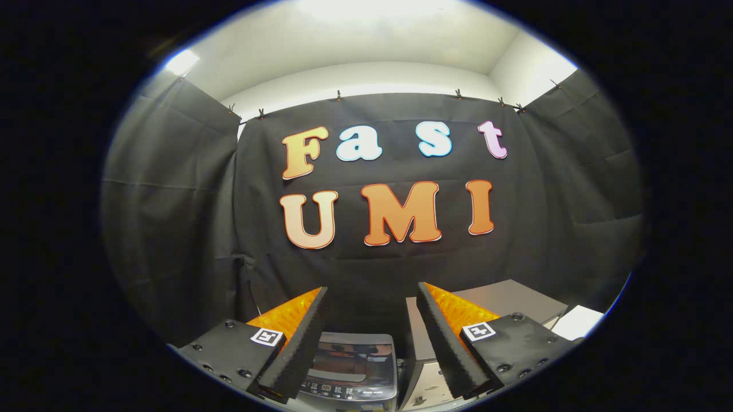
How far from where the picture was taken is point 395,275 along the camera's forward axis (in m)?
0.856

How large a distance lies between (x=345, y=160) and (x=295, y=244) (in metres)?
0.573

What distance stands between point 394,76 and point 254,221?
5.378 ft

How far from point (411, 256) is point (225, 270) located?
964 mm

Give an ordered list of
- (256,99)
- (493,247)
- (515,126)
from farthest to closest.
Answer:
(256,99), (515,126), (493,247)

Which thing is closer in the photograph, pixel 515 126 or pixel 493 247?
pixel 493 247

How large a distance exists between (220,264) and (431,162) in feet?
4.148

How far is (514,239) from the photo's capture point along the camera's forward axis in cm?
83.4

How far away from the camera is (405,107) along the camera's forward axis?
1.009m

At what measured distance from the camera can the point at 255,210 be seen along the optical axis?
0.941 m

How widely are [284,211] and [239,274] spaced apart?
0.491 meters

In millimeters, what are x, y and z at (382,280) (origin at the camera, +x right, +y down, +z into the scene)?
(50, 371, 859)

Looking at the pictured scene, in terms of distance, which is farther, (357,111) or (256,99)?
(256,99)

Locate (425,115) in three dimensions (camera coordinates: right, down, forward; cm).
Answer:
(33.5, -69.7, 98.6)

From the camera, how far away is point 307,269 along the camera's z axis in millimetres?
908

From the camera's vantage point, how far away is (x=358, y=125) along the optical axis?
1001mm

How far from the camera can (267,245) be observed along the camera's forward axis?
936 millimetres

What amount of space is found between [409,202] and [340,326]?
0.853 m

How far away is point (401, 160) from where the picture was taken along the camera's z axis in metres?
0.935

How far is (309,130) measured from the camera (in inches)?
40.14

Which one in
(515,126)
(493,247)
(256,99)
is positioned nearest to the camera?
(493,247)

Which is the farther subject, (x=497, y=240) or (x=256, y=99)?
(x=256, y=99)

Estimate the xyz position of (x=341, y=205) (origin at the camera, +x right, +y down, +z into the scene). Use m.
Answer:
(-0.149, -0.047, 0.915)
